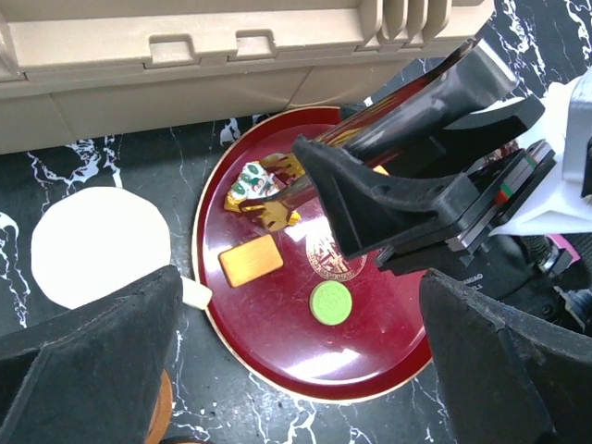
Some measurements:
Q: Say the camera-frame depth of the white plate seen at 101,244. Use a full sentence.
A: The distance between the camera and the white plate seen at 101,244 comes out to 10.2 inches.
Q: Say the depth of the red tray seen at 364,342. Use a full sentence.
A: The distance between the camera and the red tray seen at 364,342 comes out to 16.4 inches.
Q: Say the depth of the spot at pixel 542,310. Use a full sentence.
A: The distance between the camera and the spot at pixel 542,310 comes out to 7.4 inches.
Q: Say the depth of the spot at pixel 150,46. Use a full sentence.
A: The distance between the camera and the spot at pixel 150,46 comes out to 8.7 inches.
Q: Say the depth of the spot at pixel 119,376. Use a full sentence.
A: The distance between the camera and the spot at pixel 119,376 comes out to 4.0 inches.
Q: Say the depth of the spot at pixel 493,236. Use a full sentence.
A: The distance between the camera and the spot at pixel 493,236 comes out to 7.3 inches.
